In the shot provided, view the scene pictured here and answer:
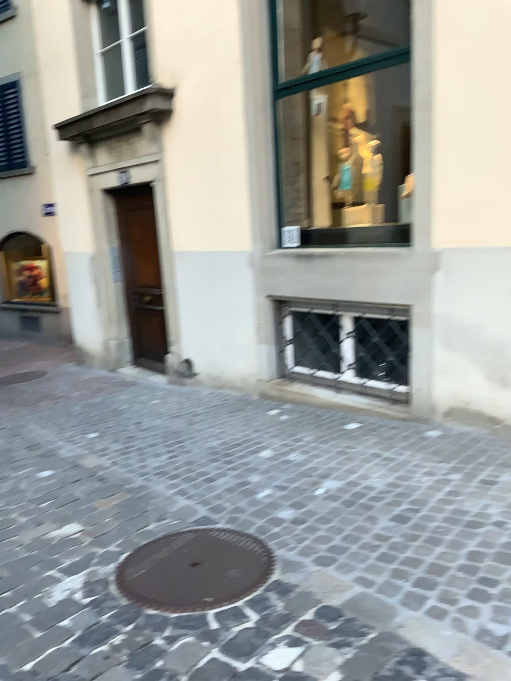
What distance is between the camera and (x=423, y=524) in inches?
109

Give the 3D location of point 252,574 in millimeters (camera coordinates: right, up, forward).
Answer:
(-7, -1075, 2521)

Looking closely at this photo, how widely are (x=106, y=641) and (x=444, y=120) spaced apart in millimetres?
3433

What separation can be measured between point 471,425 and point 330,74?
285 cm

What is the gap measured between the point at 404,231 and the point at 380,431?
1.46 metres

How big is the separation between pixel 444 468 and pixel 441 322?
41.0 inches

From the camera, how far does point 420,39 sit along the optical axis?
3.67 metres

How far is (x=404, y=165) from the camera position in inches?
157

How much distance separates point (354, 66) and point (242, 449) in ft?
9.80

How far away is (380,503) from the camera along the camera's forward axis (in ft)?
9.96

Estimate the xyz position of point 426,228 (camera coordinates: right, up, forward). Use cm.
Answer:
(116, 70, 383)

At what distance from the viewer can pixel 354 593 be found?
7.54 feet

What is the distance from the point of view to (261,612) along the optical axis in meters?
2.23

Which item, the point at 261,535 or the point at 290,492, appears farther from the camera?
the point at 290,492

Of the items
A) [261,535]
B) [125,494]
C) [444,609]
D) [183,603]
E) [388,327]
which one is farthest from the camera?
[388,327]

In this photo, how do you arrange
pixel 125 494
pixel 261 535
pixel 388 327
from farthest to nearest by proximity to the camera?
1. pixel 388 327
2. pixel 125 494
3. pixel 261 535

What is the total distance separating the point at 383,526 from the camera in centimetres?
278

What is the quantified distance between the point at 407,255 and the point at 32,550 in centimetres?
298

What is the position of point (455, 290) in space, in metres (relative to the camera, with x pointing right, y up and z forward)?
(1.34, 0.29, 3.79)

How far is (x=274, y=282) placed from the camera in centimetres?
498

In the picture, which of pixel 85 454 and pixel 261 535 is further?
pixel 85 454

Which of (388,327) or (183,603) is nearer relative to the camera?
(183,603)

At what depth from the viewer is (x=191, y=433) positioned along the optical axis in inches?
181
